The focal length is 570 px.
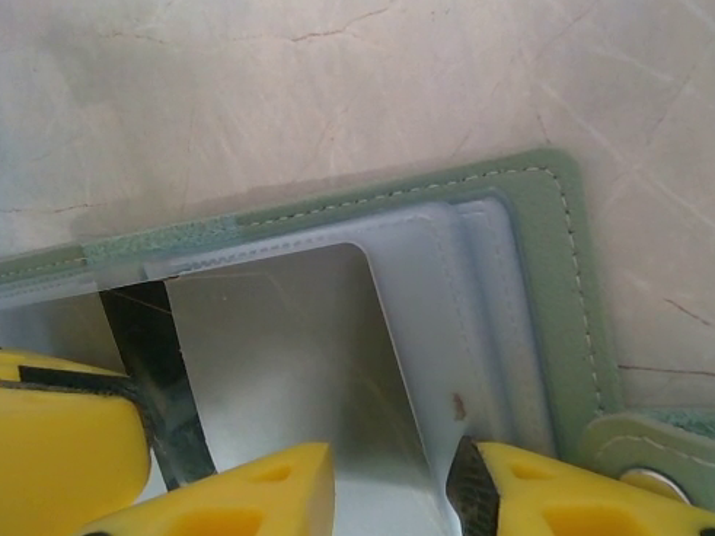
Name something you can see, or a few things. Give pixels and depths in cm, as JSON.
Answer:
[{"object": "pale card", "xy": [283, 341], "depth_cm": 10.5}]

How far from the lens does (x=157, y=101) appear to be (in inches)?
4.20

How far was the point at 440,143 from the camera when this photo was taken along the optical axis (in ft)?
0.281

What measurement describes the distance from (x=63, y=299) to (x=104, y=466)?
0.146ft

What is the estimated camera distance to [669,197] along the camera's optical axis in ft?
0.242

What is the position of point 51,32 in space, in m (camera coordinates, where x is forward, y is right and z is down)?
(0.113, -0.059, -0.046)

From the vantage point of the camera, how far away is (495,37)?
0.254ft

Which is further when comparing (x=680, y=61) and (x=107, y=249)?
(x=107, y=249)

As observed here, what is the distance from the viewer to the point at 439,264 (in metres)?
0.088

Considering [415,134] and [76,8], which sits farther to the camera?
[76,8]

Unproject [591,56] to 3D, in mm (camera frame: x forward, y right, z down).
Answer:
(73, 31, -28)

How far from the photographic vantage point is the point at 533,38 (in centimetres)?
7.5

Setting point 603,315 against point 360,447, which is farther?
point 360,447

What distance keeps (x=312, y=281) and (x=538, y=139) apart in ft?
0.144

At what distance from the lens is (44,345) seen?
13.6cm

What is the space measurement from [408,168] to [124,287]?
6.6 centimetres

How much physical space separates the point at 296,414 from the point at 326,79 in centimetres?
6.0

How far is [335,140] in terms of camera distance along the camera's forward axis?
9.3 cm
